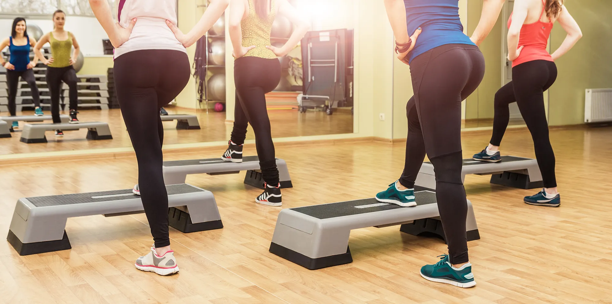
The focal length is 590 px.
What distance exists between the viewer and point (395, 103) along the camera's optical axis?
709cm

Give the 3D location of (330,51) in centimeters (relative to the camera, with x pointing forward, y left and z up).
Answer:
(714, -30, 122)

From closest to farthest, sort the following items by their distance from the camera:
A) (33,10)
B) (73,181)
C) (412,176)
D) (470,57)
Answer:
(470,57) → (412,176) → (73,181) → (33,10)

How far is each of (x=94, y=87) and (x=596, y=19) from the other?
7184 mm

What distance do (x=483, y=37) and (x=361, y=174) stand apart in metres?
2.65

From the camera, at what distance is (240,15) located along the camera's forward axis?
3303mm

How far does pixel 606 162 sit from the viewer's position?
5441 millimetres

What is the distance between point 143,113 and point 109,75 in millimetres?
3999

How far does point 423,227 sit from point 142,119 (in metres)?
1.49

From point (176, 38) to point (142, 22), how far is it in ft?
0.46

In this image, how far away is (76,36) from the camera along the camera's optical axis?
5.79 metres

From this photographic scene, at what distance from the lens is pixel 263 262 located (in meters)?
2.57

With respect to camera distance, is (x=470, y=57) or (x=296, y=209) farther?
(x=296, y=209)

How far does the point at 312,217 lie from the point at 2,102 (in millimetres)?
5169

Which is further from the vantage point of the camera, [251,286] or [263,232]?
[263,232]

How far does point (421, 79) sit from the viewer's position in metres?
2.09

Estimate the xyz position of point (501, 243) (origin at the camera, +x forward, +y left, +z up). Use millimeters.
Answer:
(2824, -935, -438)

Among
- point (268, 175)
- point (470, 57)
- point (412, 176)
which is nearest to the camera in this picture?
point (470, 57)

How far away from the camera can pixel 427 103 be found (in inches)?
81.7

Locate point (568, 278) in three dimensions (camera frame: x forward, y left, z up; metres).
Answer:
(2.31, -1.02, -0.50)

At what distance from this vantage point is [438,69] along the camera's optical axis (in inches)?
80.2

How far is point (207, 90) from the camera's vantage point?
21.3 ft

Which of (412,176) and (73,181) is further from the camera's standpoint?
(73,181)
